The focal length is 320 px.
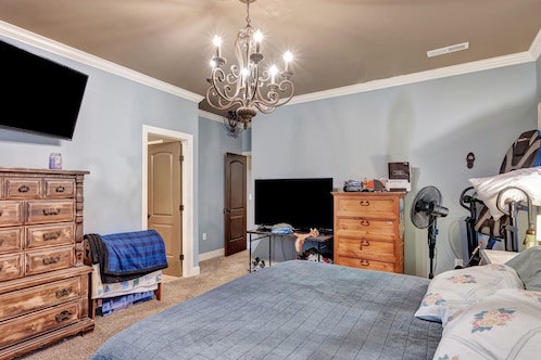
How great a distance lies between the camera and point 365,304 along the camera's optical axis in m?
1.68

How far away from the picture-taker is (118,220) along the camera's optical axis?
11.7ft

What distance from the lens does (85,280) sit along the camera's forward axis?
267 centimetres

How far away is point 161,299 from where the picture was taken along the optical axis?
11.6 feet

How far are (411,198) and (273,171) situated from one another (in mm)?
2003

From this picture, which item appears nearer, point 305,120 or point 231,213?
point 305,120

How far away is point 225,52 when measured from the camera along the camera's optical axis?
330 cm

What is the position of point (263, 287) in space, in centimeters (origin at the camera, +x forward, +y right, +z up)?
(189, -5, -65)

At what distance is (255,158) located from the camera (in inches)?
206

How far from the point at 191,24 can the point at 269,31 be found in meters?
0.70

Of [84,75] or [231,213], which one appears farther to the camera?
[231,213]

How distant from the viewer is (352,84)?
4370 mm

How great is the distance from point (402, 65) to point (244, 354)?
12.1 ft

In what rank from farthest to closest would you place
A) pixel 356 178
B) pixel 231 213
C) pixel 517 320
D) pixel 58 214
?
pixel 231 213 > pixel 356 178 > pixel 58 214 > pixel 517 320

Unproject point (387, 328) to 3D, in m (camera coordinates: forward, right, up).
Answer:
(1.40, 0.50, -0.64)

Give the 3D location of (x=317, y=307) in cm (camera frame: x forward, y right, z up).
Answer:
(160, 23, -64)

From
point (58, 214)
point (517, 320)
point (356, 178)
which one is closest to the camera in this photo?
point (517, 320)

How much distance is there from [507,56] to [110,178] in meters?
4.59

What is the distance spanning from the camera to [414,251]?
13.5 feet

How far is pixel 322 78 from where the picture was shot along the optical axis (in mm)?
4116

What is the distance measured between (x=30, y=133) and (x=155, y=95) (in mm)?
1671

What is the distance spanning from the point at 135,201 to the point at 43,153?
116cm
